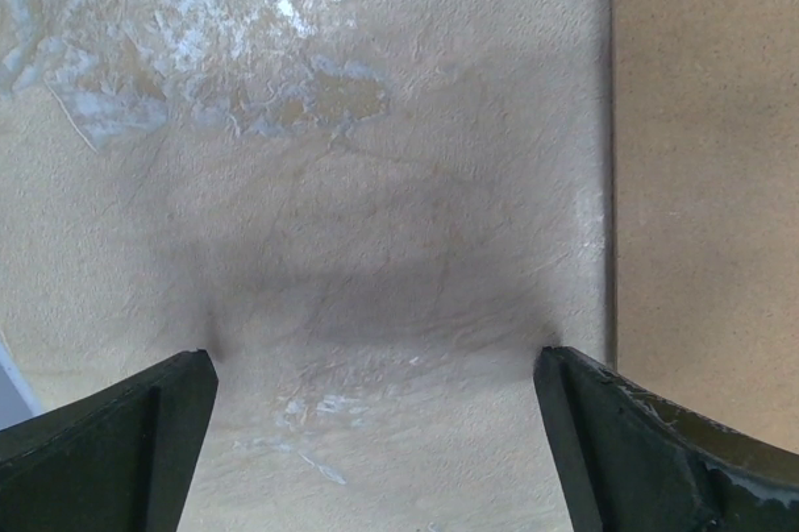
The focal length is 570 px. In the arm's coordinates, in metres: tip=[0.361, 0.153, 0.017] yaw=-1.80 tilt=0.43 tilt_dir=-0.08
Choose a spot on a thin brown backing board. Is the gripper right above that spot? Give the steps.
Thin brown backing board: at (787, 42)
Spot straight below the gripper: (379, 354)
Gap right in the image ≈ 0.085 m
Gap up in the image ≈ 0.078 m
Image right, in the arm's axes = (cos(yaw), sin(yaw)) = (cos(-1.80), sin(-1.80)) = (-0.227, -0.974)
Image up, in the arm's axes = (-sin(yaw), cos(yaw)) = (0.974, -0.227)
Move = gap right · image right + gap up · image up = 0.085 · (-0.227, -0.974) + 0.078 · (0.974, -0.227) = (0.057, -0.100) m
Goal = tip + move = (0.361, 0.153) + (0.057, -0.100) = (0.418, 0.053) m
Length of the move = √(0.057² + (-0.100)²) = 0.115 m
Lined up (within 0.02 m)? 0.115 ≥ 0.02, so no
